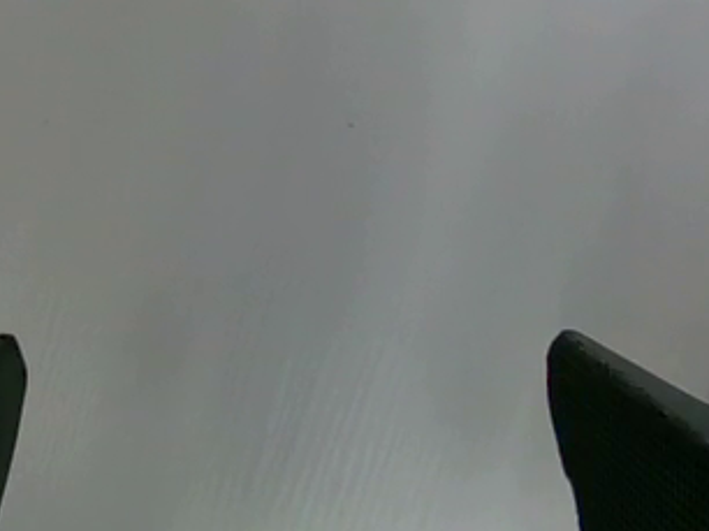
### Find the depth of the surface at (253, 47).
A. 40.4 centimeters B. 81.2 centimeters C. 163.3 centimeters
A

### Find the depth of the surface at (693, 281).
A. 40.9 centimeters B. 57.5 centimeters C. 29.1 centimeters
A

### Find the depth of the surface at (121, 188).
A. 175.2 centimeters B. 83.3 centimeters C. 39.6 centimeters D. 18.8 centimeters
C

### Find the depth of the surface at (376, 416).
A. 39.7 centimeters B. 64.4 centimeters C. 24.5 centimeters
A

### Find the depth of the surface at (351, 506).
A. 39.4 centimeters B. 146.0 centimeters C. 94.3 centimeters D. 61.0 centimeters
A

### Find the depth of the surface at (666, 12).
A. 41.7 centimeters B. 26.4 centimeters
A

